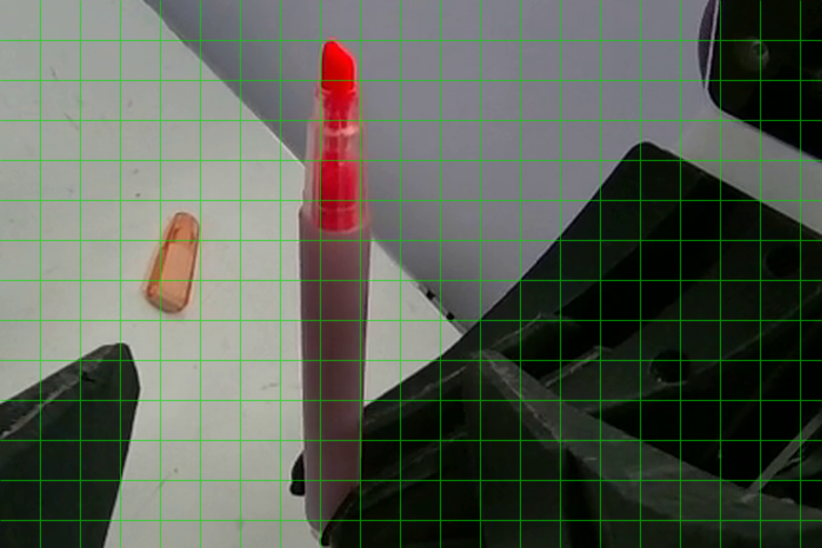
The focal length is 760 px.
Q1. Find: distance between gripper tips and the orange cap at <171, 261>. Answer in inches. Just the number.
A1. 14.1

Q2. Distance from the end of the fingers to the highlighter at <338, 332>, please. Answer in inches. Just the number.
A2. 1.1

